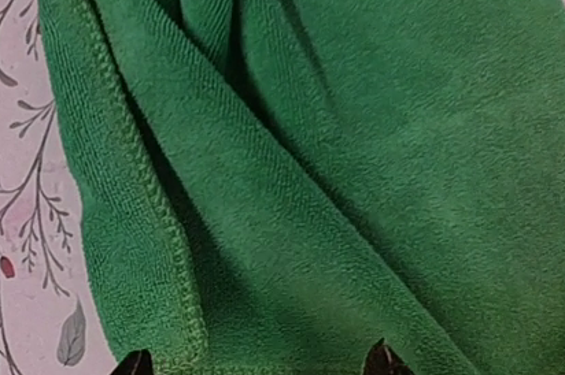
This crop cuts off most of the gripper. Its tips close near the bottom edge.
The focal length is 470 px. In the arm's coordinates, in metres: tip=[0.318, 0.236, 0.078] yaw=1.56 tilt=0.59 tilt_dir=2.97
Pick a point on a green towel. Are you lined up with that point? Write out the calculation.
Green towel: pixel (335, 127)
Where the gripper would land: (241, 316)
Offset right in the image ≈ 0.033 m
Offset up in the image ≈ 0.061 m
Image right, in the arm's axes = (cos(yaw), sin(yaw)) = (cos(1.56), sin(1.56)) = (0.011, 1.000)
Image up, in the arm's axes = (-sin(yaw), cos(yaw)) = (-1.000, 0.011)
Move = offset right × image right + offset up × image up = 0.033 × (0.011, 1.000) + 0.061 × (-1.000, 0.011) = (-0.061, 0.034) m
Goal = tip + move = (0.318, 0.236) + (-0.061, 0.034) = (0.257, 0.270) m
Distance to move = √((-0.061)² + 0.034²) = 0.070 m
Lined up (within 0.02 m)? 0.070 ≥ 0.02, so no
